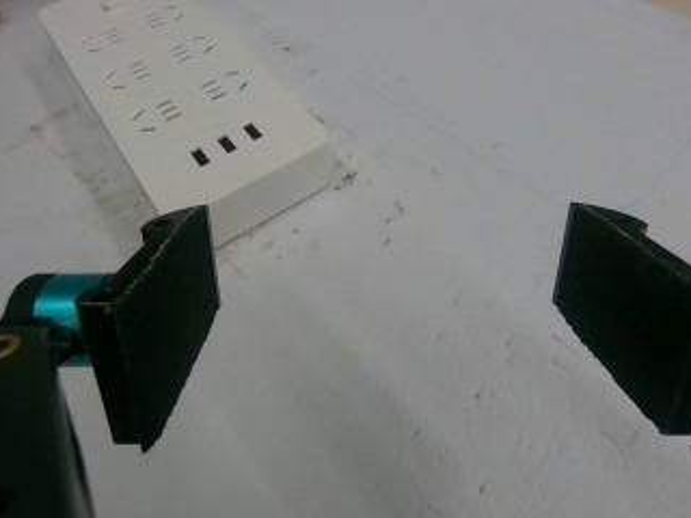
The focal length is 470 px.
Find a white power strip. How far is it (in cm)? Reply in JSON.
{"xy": [221, 143], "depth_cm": 22.3}
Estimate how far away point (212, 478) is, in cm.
16.9
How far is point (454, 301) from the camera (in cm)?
20.5
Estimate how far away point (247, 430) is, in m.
0.178
